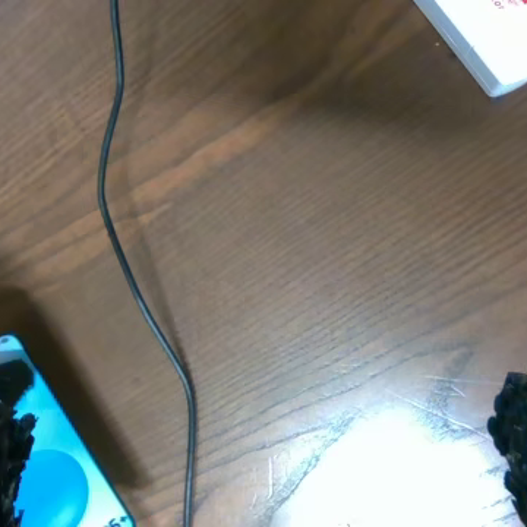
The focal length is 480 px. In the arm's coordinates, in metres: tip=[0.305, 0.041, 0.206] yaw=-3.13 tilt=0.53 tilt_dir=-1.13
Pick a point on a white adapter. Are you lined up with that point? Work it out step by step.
White adapter: at (510, 37)
Where the gripper would land: (321, 331)
Gap right in the image ≈ 0.104 m
Gap up in the image ≈ 0.163 m
Image right, in the arm's axes = (cos(yaw), sin(yaw)) = (cos(-3.13), sin(-3.13)) = (-1.000, -0.012)
Image up, in the arm's axes = (-sin(yaw), cos(yaw)) = (0.012, -1.000)
Move = gap right × image right + gap up × image up = 0.104 × (-1.000, -0.012) + 0.163 × (0.012, -1.000) = (-0.102, -0.164) m
Target = tip + move = (0.305, 0.041) + (-0.102, -0.164) = (0.203, -0.123) m
Distance to move = √((-0.102)² + (-0.164)²) = 0.193 m
Lined up (within 0.02 m)? 0.193 ≥ 0.02, so no
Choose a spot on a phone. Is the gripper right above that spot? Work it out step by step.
Phone: at (66, 496)
Where the gripper would land: (321, 331)
Gap right in the image ≈ -0.160 m
Gap up in the image ≈ -0.108 m
Image right, in the arm's axes = (cos(yaw), sin(yaw)) = (cos(-3.13), sin(-3.13)) = (-1.000, -0.012)
Image up, in the arm's axes = (-sin(yaw), cos(yaw)) = (0.012, -1.000)
Move = gap right × image right + gap up × image up = -0.160 × (-1.000, -0.012) + (-0.108) × (0.012, -1.000) = (0.159, 0.110) m
Target = tip + move = (0.305, 0.041) + (0.159, 0.110) = (0.464, 0.151) m
Distance to move = √(0.159² + 0.110²) = 0.193 m
Lined up (within 0.02 m)? 0.193 ≥ 0.02, so no
